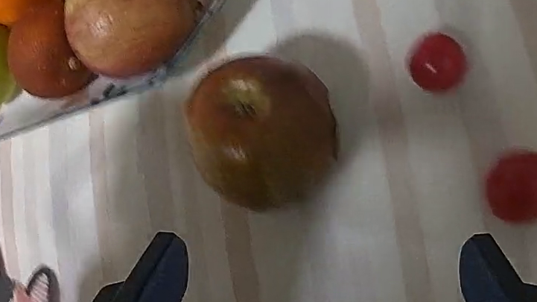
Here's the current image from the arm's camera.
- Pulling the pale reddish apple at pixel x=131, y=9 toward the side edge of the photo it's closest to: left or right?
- Left.
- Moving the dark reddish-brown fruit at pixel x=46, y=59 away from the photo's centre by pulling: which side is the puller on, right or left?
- Left.
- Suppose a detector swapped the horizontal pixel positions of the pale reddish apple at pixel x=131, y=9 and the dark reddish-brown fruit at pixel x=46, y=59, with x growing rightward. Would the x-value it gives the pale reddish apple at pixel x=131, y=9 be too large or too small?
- Too small.
